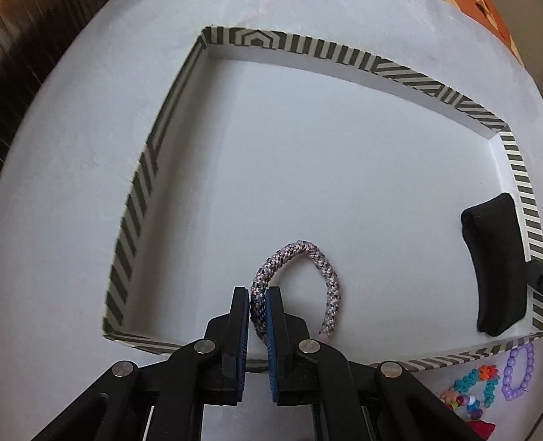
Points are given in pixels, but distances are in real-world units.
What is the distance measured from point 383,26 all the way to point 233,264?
11.86 inches

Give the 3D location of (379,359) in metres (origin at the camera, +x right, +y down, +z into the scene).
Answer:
(0.067, 0.084, 0.137)

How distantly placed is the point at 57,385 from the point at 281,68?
295 millimetres

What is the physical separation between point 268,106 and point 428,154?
5.52 inches

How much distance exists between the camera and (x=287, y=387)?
0.07 metres

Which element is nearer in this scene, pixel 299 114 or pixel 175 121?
pixel 175 121

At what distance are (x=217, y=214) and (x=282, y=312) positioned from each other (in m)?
0.07

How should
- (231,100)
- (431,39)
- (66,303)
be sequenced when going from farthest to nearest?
(431,39) → (231,100) → (66,303)

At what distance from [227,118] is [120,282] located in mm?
128

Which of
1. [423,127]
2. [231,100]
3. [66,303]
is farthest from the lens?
[423,127]

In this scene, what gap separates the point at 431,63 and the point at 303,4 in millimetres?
163

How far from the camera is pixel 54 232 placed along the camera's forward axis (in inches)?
5.25

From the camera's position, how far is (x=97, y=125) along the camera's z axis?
0.534ft

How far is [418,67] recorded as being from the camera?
0.762 feet

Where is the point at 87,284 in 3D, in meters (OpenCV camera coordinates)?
(-0.110, 0.038, 0.128)

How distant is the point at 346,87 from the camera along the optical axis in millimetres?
204

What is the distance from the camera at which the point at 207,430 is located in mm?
112

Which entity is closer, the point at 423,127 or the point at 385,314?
the point at 385,314

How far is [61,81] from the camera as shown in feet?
0.56

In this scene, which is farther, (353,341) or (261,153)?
(261,153)

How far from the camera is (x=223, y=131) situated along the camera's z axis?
0.17 meters

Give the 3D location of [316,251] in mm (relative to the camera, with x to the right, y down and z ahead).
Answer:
(26, 18, 147)

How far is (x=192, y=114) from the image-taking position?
6.71 inches
